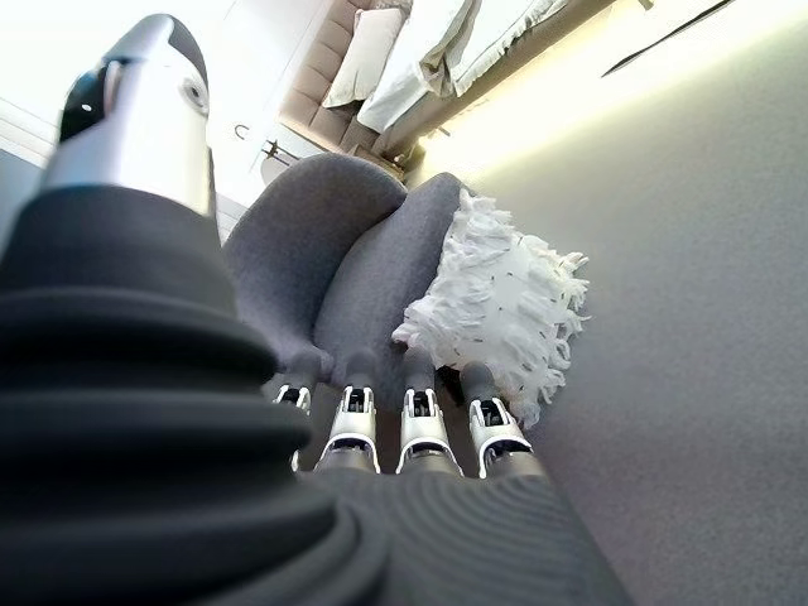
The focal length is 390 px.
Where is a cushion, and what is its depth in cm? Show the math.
Position in the image: (500, 306)
Endpoints: (439, 269), (568, 349)
Span in the image = √((568 - 439)² + (349 - 269)²) = 152 px
True span ≈ 33.4 cm
Depth = focal length · true span / span in the image = 390 · 33.4 / 152 = 85.7 cm
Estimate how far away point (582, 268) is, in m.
0.940
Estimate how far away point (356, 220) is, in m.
1.255
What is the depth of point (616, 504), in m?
0.661
